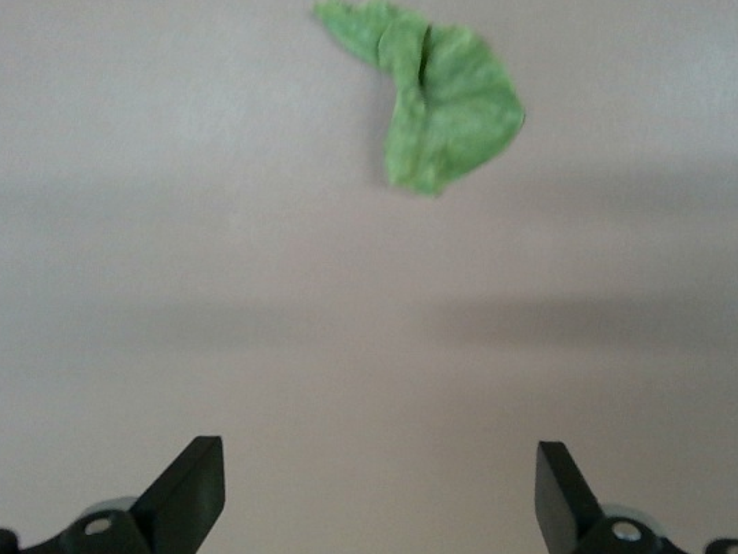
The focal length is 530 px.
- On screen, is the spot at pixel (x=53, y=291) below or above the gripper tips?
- In the 2D image, the spot at pixel (x=53, y=291) is above the gripper tips.
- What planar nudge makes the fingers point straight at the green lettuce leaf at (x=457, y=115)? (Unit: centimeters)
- That's 3.7 cm right and 14.1 cm up.
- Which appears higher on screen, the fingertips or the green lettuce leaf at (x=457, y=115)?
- In the picture, the green lettuce leaf at (x=457, y=115) appears higher than the fingertips.
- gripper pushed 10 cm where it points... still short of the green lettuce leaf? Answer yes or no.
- Yes.
